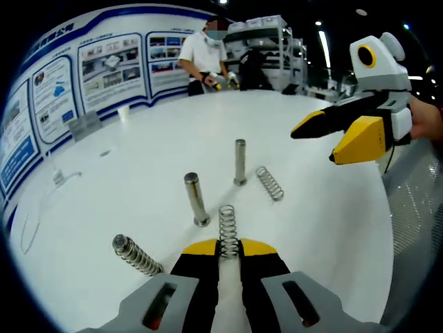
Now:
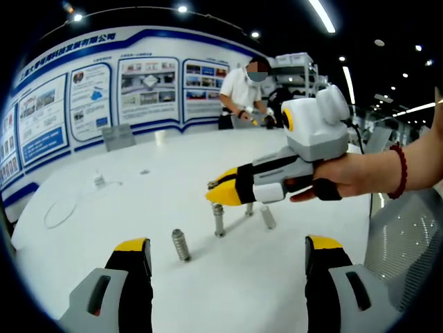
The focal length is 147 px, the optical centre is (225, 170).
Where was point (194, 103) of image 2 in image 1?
[161, 75]
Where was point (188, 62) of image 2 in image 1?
[151, 35]
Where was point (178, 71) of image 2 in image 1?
[142, 46]
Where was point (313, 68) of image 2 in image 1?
[287, 30]
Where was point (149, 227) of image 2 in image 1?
[106, 226]
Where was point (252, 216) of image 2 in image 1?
[246, 184]
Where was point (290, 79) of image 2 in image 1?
[261, 42]
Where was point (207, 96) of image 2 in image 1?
[174, 67]
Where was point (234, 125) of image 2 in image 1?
[204, 90]
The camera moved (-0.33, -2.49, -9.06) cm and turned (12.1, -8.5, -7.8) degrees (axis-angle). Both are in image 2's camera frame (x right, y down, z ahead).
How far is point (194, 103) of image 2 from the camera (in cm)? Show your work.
In image 1: (161, 75)
Lens distortion: too large to triangulate
Depth by eye ≈ 223.1 cm
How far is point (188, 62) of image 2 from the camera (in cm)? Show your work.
In image 1: (151, 35)
Lens distortion: too large to triangulate
Depth by eye ≈ 186.3 cm
